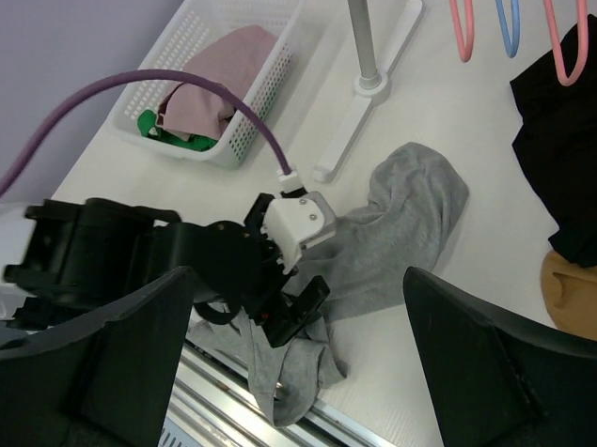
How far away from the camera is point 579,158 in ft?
1.461

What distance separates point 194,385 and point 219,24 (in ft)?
2.206

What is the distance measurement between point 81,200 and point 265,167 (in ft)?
1.310

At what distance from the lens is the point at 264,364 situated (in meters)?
0.453

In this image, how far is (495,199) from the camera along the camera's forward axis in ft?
1.577

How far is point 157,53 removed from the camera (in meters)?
0.676

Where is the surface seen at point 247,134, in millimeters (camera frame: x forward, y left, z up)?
(608, 83, 146)

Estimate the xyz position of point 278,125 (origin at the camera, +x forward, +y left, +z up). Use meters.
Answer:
(0.647, 0.034, 0.172)

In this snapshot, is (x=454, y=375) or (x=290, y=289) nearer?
(x=454, y=375)

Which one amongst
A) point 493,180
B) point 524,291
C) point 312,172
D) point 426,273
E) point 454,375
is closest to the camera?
point 454,375

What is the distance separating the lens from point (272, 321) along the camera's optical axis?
392 mm

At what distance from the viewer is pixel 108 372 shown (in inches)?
3.29

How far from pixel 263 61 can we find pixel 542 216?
0.487m

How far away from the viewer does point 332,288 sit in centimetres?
47.0

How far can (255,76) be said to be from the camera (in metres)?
0.616

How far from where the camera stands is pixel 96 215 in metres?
0.278

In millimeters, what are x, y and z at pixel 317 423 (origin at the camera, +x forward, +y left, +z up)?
(448, -23, -246)

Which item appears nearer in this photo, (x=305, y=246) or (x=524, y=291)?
(x=305, y=246)

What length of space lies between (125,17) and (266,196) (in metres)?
0.691

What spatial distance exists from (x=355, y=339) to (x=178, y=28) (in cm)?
64.0

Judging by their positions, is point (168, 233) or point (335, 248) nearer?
point (168, 233)

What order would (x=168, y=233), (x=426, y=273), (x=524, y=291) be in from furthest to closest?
(x=524, y=291), (x=168, y=233), (x=426, y=273)

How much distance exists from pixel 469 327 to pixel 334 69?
0.641 meters
